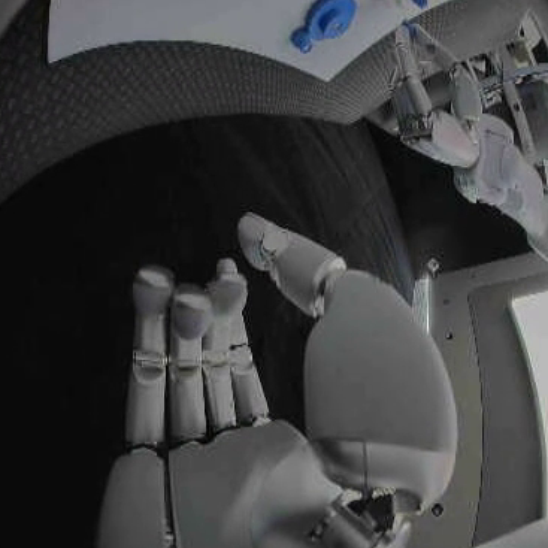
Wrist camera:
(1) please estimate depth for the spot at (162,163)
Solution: About 21.8 centimetres
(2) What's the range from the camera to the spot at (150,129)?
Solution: About 19.9 centimetres
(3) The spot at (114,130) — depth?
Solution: About 15.4 centimetres
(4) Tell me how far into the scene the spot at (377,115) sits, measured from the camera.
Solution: About 115.5 centimetres
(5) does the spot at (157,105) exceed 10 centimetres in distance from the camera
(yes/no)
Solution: Yes
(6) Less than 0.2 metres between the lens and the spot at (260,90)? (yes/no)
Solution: No
